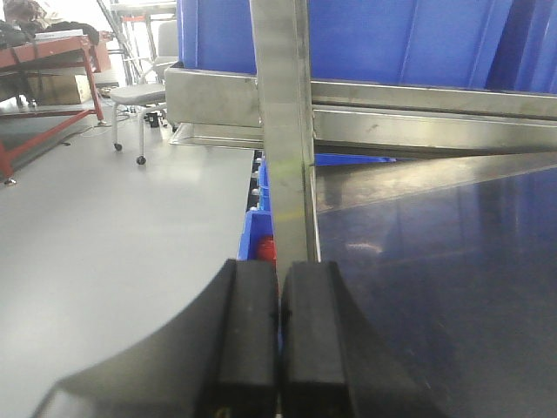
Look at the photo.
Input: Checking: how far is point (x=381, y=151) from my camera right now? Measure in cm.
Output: 58.4 cm
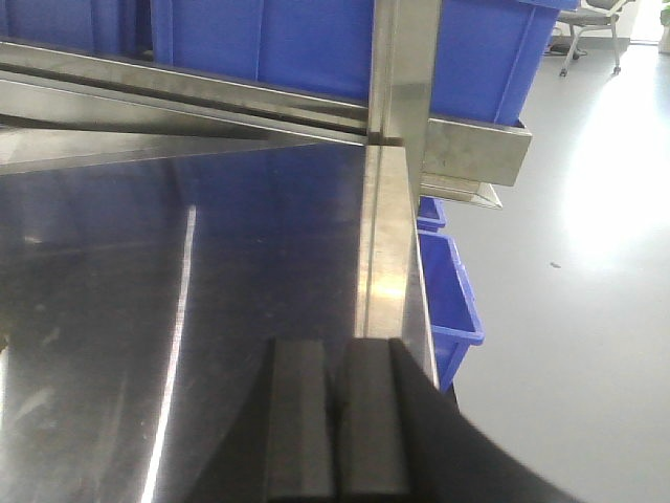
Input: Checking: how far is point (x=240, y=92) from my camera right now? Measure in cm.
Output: 59.9 cm
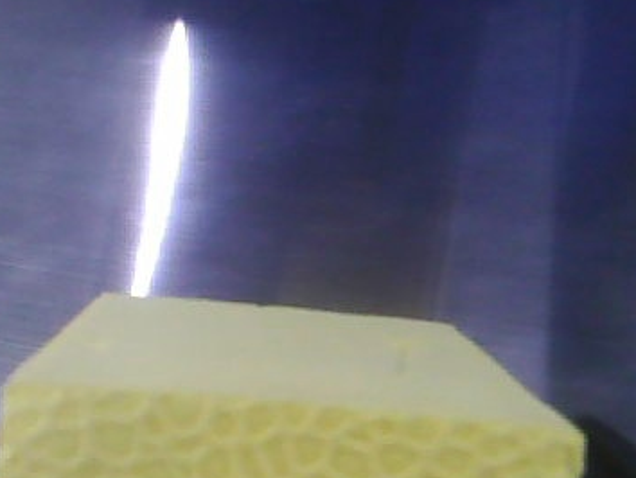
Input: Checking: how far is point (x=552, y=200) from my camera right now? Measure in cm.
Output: 22.6 cm
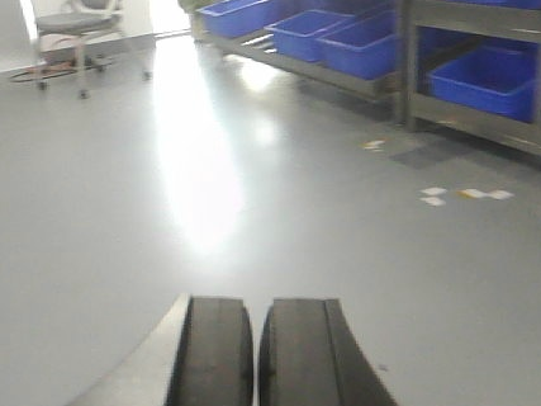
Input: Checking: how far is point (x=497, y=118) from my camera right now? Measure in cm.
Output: 242.0 cm
